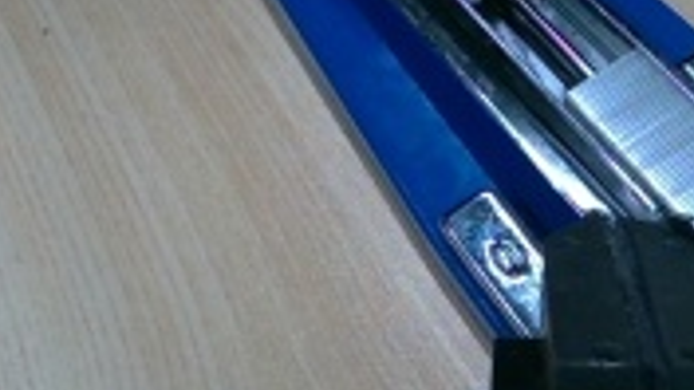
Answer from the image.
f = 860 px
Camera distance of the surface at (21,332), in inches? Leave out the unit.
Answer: 6.1
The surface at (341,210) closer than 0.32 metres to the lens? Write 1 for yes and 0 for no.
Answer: 1
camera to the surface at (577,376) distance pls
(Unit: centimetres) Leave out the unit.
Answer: 7.3
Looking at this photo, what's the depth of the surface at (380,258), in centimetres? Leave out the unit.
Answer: 14.2
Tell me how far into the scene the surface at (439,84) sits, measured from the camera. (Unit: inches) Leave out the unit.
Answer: 5.3
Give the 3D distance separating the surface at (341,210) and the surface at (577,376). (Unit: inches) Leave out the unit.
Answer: 3.1
